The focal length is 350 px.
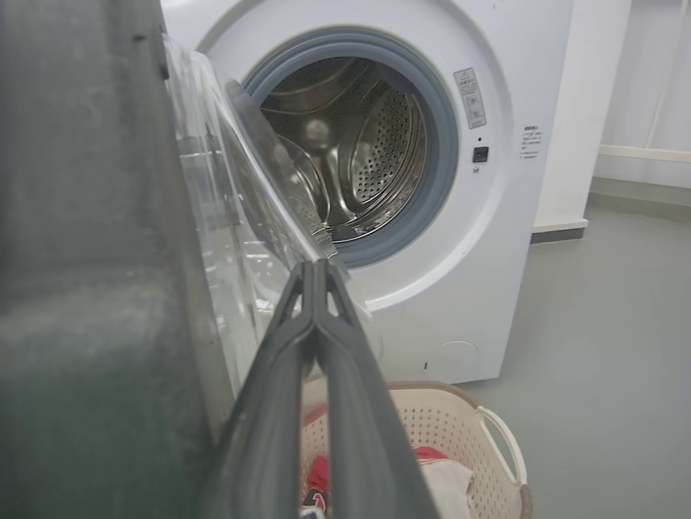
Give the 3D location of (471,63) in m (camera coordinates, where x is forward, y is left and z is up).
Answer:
(0.474, -0.168, 0.263)

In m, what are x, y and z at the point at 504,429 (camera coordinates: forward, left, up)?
(0.478, -0.208, -0.222)

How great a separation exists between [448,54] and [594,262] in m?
1.037

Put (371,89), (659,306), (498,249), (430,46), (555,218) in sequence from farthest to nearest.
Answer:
(555,218) > (659,306) > (371,89) > (498,249) > (430,46)

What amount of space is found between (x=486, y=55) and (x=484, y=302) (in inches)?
15.44

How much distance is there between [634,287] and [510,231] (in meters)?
0.751

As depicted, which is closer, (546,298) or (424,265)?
(424,265)

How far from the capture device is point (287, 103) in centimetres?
78.4

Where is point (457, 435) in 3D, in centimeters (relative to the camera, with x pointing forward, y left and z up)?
(57.1, -17.5, -27.6)

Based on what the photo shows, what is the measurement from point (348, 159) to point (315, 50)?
457mm

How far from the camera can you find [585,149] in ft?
3.912

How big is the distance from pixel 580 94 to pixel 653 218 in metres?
0.734

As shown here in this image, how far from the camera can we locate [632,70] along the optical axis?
1.553m

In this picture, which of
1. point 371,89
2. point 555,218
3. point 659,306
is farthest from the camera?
point 555,218

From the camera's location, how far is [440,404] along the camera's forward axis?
58.2 cm

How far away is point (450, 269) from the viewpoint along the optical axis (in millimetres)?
598

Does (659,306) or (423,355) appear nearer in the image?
(423,355)

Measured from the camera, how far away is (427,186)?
0.562m

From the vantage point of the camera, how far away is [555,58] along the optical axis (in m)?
0.471

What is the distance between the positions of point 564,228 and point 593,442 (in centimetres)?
86.9

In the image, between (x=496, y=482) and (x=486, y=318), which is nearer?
(x=496, y=482)

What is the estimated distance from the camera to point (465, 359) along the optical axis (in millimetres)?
704

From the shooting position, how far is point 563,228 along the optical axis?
4.290 ft
